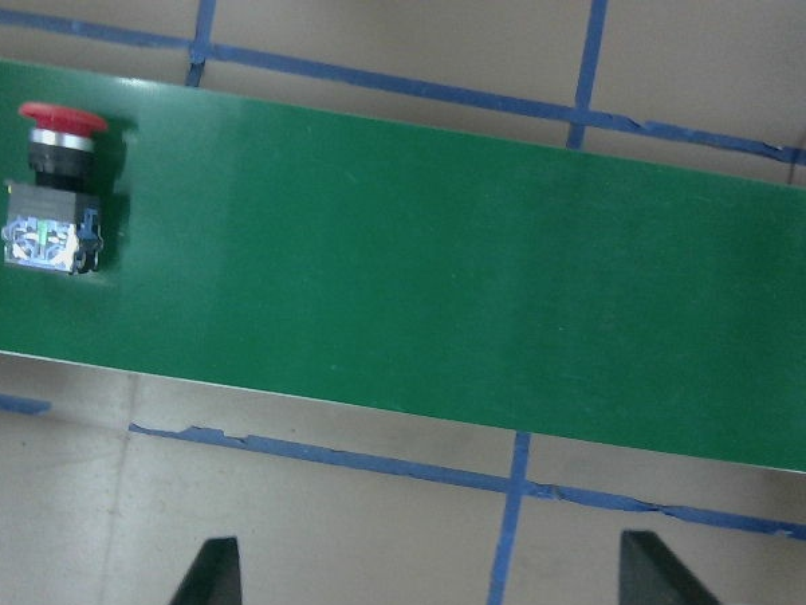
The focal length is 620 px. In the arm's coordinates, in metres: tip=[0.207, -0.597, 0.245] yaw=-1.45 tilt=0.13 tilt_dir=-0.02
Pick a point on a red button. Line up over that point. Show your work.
Red button: at (52, 117)
Where the gripper would land: (393, 419)
Offset right in the image ≈ -0.167 m
Offset up in the image ≈ 0.166 m
Image right, in the arm's axes = (cos(yaw), sin(yaw)) = (cos(-1.45), sin(-1.45)) = (0.121, -0.993)
Image up, in the arm's axes = (-sin(yaw), cos(yaw)) = (0.993, 0.121)
Move = offset right × image right + offset up × image up = -0.167 × (0.121, -0.993) + 0.166 × (0.993, 0.121) = (0.145, 0.186) m
New position = tip + move = (0.207, -0.597) + (0.145, 0.186) = (0.352, -0.411) m
Distance to move = √(0.145² + 0.186²) = 0.236 m
Lined up to begin with (within 0.02 m)? 0.236 ≥ 0.02, so no
